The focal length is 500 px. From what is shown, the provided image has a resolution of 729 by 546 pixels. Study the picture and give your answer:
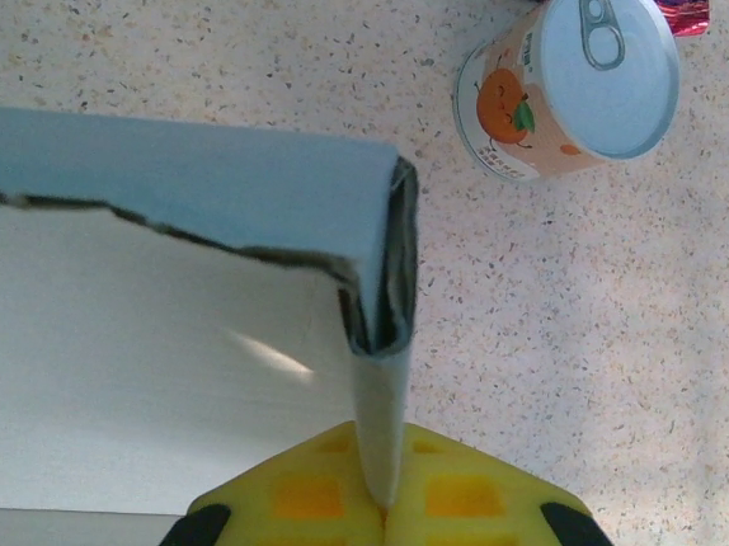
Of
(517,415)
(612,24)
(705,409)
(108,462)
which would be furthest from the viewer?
(705,409)

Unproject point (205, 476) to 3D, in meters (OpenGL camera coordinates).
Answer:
(-0.057, -0.073, -0.180)

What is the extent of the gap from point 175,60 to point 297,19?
5.5cm

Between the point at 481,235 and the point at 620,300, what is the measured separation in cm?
10.0

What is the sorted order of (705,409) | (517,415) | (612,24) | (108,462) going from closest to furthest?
1. (108,462)
2. (612,24)
3. (517,415)
4. (705,409)

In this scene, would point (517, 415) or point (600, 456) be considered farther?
point (600, 456)

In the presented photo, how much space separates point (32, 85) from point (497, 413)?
0.241 meters

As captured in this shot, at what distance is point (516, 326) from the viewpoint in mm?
252

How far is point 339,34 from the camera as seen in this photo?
218mm

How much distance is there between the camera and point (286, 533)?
59mm

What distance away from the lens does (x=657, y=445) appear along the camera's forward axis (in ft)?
0.948

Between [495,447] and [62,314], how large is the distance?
19.9 cm

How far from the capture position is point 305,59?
212mm

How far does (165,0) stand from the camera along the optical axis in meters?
0.192

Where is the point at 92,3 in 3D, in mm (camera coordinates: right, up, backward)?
(-101, 100, -183)

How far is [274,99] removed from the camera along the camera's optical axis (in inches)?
8.18

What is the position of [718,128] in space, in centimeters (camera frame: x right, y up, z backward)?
(22.7, 9.2, -30.9)

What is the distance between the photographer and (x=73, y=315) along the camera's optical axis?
153mm

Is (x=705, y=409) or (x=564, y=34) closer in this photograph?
(x=564, y=34)

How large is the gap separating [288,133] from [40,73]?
0.304 ft

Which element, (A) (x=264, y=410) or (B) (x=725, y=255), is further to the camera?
(B) (x=725, y=255)

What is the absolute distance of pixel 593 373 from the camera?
271mm

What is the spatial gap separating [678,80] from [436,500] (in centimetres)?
21.8
